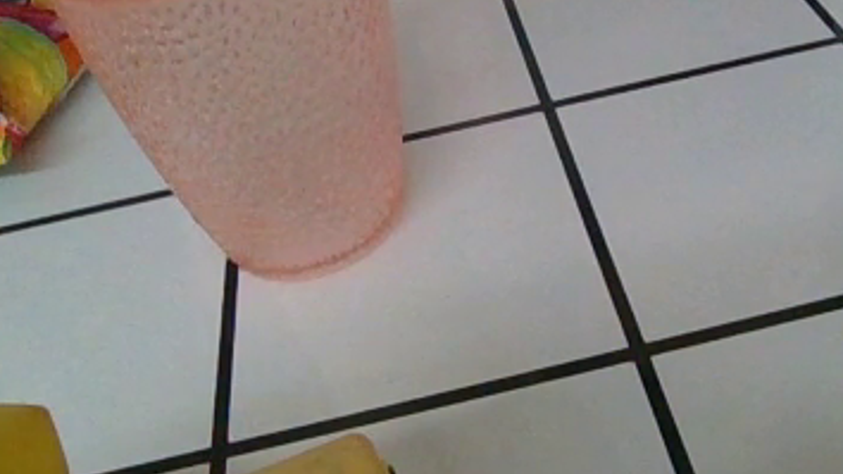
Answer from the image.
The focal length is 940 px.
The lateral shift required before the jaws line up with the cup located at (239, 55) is 58 millimetres left.
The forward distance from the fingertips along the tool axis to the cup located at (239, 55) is 117 millimetres.
